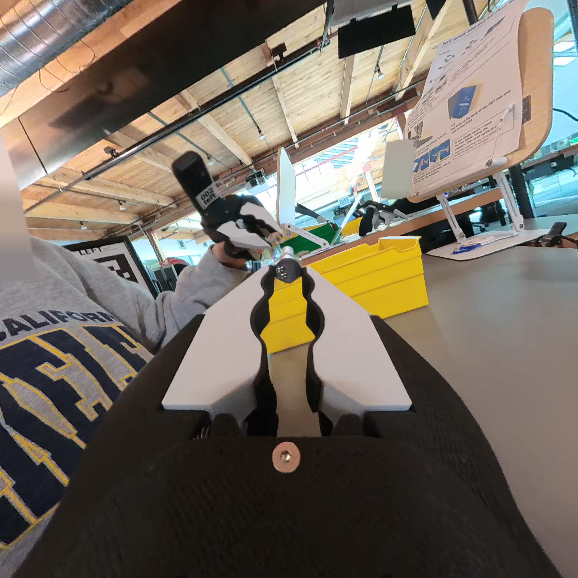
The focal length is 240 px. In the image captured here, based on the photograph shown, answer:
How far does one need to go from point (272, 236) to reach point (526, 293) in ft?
1.047

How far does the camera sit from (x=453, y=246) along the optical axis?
64.7 cm

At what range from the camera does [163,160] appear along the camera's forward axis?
459.3cm

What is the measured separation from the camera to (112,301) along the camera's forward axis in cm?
38.9

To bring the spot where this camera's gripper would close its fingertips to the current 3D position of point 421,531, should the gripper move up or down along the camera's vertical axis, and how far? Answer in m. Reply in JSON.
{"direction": "down", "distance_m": 0.054}

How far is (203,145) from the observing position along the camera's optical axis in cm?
483.9

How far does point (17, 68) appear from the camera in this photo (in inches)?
66.16

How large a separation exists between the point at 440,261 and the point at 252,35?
92.85 inches

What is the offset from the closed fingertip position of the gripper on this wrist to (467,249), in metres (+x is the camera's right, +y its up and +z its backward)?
(0.402, 0.076, -0.394)

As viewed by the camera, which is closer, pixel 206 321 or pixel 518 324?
pixel 206 321

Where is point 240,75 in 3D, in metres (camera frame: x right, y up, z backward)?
(-0.705, 3.110, -3.536)

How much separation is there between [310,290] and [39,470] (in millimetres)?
255

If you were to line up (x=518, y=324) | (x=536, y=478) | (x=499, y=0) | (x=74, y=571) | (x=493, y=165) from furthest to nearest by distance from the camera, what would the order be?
(x=499, y=0), (x=493, y=165), (x=518, y=324), (x=536, y=478), (x=74, y=571)

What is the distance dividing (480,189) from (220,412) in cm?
324.8

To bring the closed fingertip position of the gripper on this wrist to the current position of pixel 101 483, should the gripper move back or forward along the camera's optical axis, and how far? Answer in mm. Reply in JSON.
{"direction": "back", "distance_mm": 104}

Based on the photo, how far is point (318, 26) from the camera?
10.469 feet

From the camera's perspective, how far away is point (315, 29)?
10.551 ft

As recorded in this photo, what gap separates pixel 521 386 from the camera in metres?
0.172

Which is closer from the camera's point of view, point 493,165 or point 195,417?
point 195,417

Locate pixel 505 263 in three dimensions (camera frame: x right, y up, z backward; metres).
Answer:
(0.362, 0.043, -0.405)

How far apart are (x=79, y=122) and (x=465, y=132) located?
10.196 feet

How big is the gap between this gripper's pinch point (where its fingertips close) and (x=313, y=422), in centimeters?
14.8

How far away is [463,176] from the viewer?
510 millimetres

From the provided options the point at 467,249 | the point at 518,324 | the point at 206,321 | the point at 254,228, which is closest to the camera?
the point at 206,321

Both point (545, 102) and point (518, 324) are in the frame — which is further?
point (545, 102)

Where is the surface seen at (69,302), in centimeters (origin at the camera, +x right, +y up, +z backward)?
(-27.2, -1.7, -30.1)

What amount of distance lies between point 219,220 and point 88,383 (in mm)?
252
